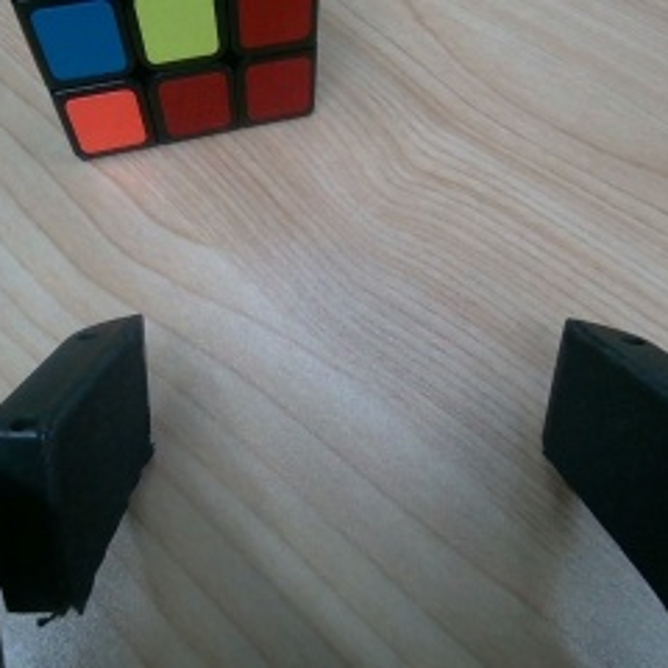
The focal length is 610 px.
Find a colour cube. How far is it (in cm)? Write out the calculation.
Position in the image: (168, 70)
Opposite edges: (45, 79), (313, 79)
Apparent size = 313 - 45 = 268 px
True size ≈ 5.4 cm
Distance = focal length · true size / apparent size = 610 · 5.4 / 268 = 12.3 cm
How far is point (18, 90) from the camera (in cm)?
14.8
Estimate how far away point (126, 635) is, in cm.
8.9
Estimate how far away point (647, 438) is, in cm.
7.1
